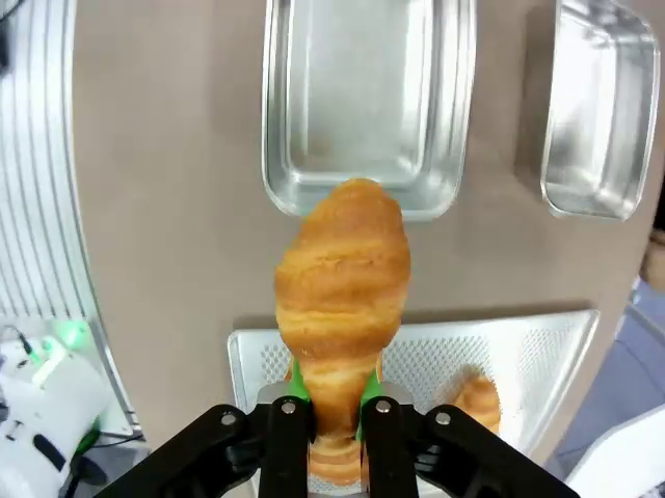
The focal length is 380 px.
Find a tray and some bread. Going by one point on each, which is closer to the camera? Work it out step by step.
Tray: pixel (530, 355), depth ≈ 38.0 cm
Bread: pixel (343, 274), depth ≈ 10.9 cm
Comparison: 10.9 < 38.0
Answer: bread
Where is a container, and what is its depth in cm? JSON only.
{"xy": [592, 77], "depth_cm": 26.1}
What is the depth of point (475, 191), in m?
0.298
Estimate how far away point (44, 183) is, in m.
0.373
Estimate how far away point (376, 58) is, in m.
0.247
